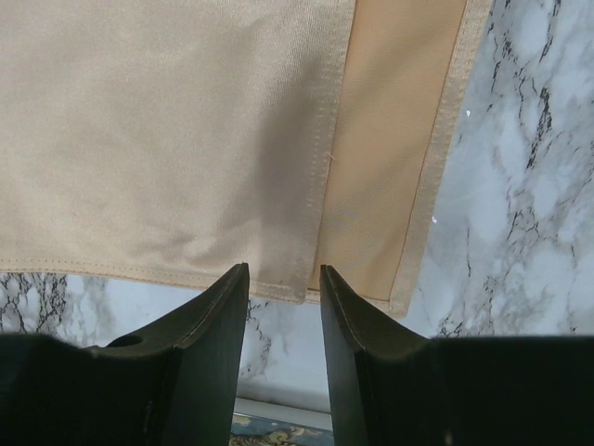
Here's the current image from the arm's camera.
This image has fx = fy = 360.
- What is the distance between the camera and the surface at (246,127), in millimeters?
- About 152 mm.
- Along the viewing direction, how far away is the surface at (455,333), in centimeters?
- About 18.9 cm.
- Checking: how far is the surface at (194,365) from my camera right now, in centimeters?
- About 7.0 cm.
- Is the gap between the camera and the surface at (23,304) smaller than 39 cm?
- Yep.
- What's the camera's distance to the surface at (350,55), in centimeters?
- About 13.4 cm.
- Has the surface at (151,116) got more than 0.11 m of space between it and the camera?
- Yep.
